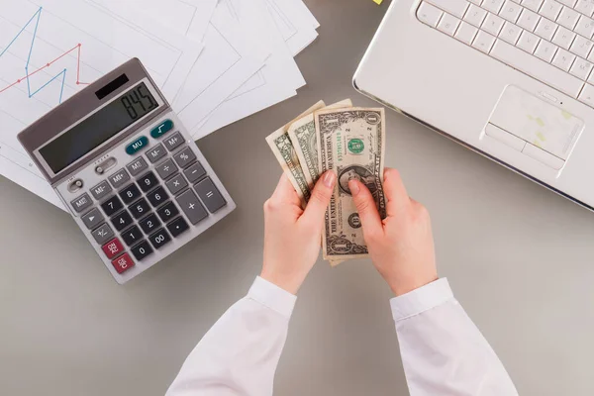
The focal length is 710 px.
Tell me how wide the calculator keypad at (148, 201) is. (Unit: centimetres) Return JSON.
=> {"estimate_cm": 13.5}
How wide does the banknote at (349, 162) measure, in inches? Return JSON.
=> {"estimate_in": 2.5}
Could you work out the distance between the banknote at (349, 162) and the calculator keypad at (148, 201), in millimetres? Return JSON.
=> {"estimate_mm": 211}
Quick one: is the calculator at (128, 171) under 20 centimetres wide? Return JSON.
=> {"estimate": true}
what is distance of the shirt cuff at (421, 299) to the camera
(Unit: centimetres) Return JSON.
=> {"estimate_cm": 72.0}
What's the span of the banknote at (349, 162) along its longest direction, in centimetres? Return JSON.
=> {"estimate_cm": 15.5}
